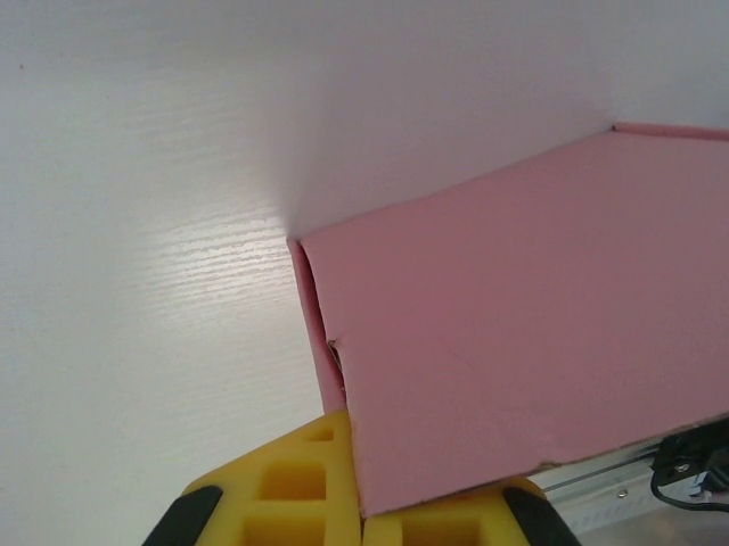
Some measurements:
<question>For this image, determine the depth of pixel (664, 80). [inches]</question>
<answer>Roughly 8 in</answer>
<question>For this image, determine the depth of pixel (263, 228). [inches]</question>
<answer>Roughly 7 in</answer>
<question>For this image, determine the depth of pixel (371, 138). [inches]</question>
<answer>Roughly 7 in</answer>
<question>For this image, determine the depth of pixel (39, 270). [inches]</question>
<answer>Roughly 6 in</answer>
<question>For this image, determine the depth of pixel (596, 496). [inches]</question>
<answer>Roughly 15 in</answer>
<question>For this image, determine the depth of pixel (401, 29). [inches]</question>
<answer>Roughly 6 in</answer>
